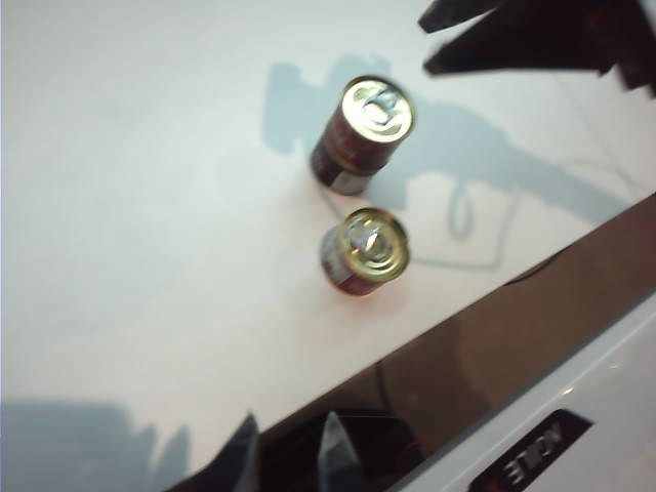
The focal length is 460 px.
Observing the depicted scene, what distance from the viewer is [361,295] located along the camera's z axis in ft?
1.10

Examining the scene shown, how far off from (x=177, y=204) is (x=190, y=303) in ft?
0.23

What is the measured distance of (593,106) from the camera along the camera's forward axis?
1.744 ft

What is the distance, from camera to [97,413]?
0.25 metres

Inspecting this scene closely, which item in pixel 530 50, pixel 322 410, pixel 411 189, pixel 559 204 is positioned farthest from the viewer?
pixel 559 204

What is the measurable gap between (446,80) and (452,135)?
0.06m

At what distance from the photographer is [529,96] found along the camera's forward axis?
0.49m

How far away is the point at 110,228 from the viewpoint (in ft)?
0.95

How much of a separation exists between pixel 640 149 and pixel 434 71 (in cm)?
41.5

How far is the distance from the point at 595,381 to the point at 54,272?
0.41m

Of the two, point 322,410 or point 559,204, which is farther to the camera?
point 559,204

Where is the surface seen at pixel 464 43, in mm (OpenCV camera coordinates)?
(62, -99, 228)

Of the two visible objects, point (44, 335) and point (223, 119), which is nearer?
point (44, 335)

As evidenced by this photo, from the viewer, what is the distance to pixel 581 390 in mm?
383

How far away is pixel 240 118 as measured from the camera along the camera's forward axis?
1.162ft

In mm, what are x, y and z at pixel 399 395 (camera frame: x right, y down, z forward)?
(141, 334, 1051)

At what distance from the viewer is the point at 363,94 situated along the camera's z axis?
12.20 inches

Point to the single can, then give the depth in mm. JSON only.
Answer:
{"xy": [367, 250], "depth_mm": 309}
